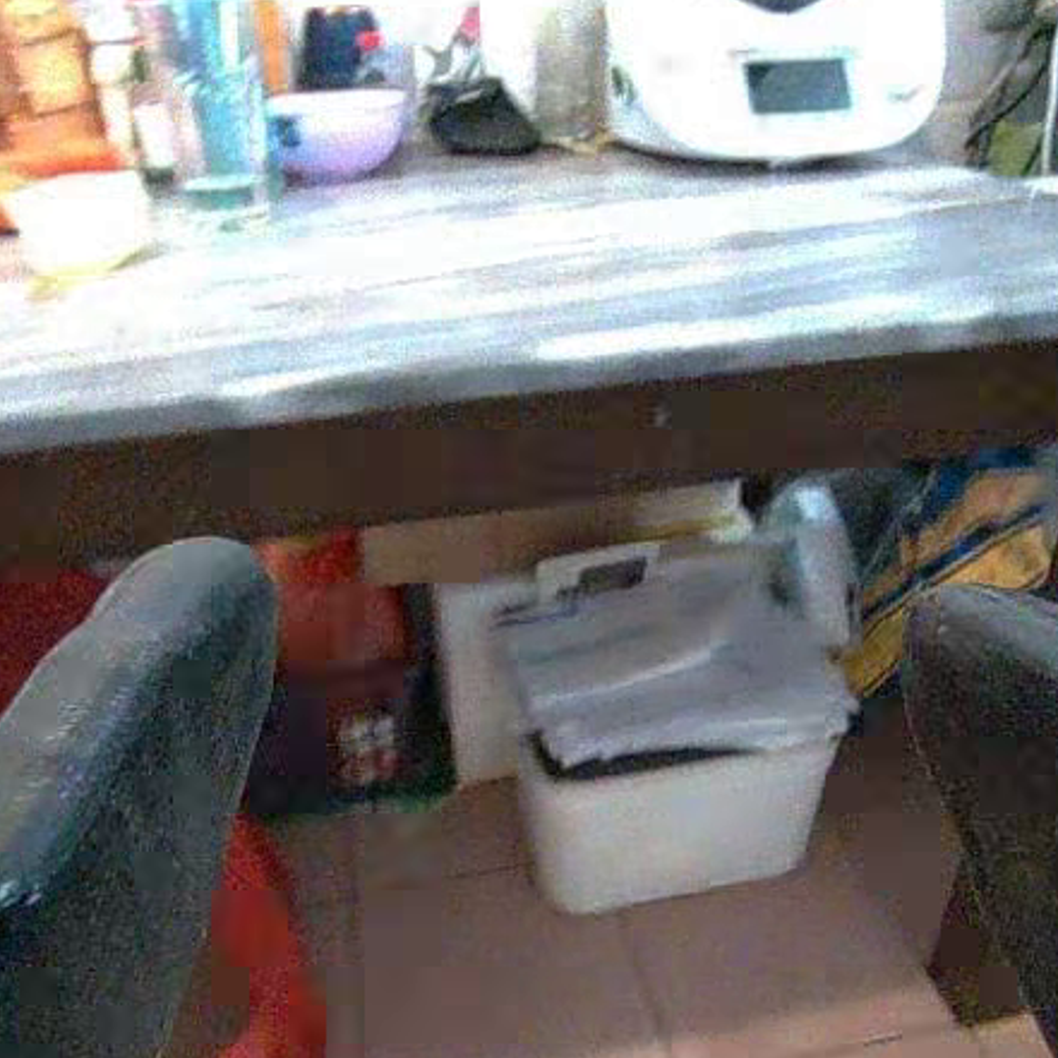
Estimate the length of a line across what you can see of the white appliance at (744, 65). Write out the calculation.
Physical size ≈ 28.3 cm
Edges: (608, 65), (944, 65)
Size in pixels = 944 - 608 = 336 px
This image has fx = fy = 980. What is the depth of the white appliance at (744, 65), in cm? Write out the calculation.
Depth = focal length · physical size / size in pixels = 980 · 28.3 / 336 = 82.5 cm
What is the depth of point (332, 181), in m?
0.846
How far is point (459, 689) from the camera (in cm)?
109.7
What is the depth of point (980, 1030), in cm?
89.9
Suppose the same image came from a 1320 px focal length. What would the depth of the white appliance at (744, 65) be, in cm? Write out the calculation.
Depth = focal length · physical size / size in pixels = 1320 · 28.3 / 336 = 111.2 cm
